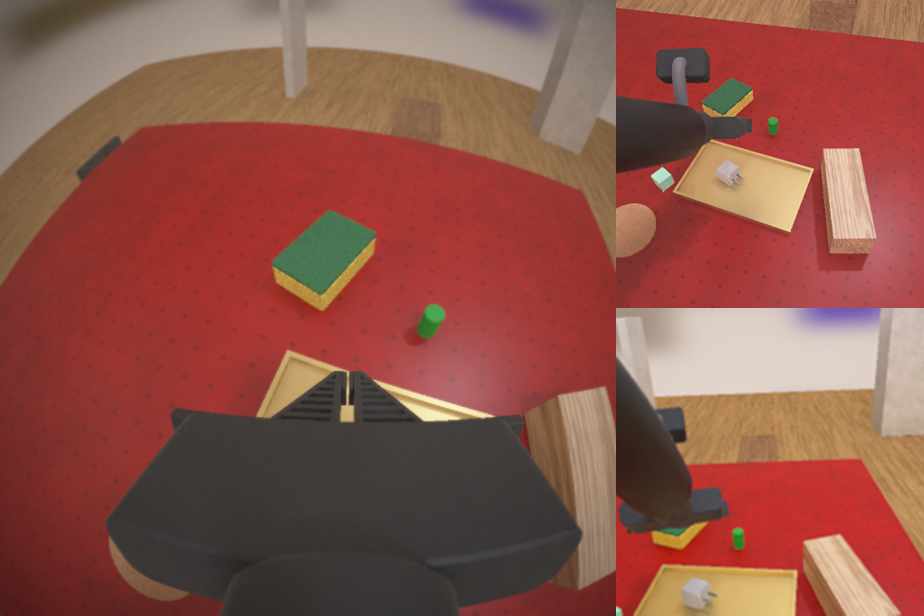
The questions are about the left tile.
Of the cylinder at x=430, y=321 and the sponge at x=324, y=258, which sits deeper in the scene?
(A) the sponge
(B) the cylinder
(A) the sponge
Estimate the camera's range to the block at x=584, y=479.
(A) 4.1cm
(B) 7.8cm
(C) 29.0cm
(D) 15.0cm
(D) 15.0cm
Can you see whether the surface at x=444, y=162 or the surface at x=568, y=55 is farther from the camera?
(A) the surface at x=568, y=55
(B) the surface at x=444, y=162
(A) the surface at x=568, y=55
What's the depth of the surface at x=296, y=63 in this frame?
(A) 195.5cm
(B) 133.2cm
(A) 195.5cm
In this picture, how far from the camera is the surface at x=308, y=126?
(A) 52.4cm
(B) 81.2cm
(A) 52.4cm
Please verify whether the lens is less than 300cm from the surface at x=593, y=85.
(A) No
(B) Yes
(B) Yes
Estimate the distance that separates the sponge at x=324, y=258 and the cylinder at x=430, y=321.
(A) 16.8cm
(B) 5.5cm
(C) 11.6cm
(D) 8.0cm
(C) 11.6cm
